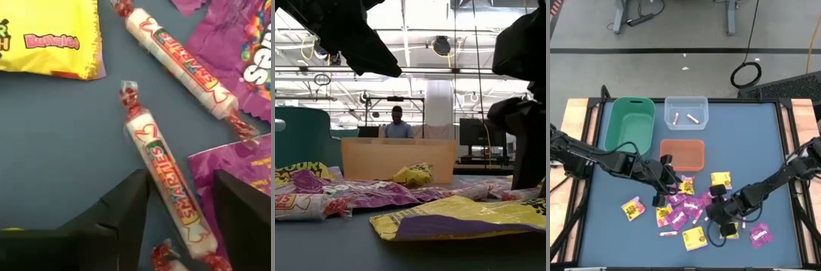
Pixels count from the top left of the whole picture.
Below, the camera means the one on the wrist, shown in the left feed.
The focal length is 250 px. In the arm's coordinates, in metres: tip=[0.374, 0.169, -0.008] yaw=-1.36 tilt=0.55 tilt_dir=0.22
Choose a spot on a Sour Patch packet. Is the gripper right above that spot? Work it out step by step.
Sour Patch packet: pixel (15, 37)
Where the gripper would land: (182, 178)
Gap right in the picture ≈ -0.072 m
Gap up in the picture ≈ 0.058 m
Picture right, in the arm's axes = (cos(yaw), sin(yaw)) = (cos(-1.36), sin(-1.36)) = (0.209, -0.978)
Picture up, in the arm's axes = (-sin(yaw), cos(yaw)) = (0.978, 0.209)
Move = gap right * picture right + gap up * picture up = -0.072 * (0.209, -0.978) + 0.058 * (0.978, 0.209) = (0.042, 0.083) m
Target = tip + move = (0.374, 0.169) + (0.042, 0.083) = (0.416, 0.252) m
Length of the move = sqrt(0.042^2 + 0.083^2) = 0.093 m
Lined up (within 0.02 m)? 0.093 >= 0.02, so no
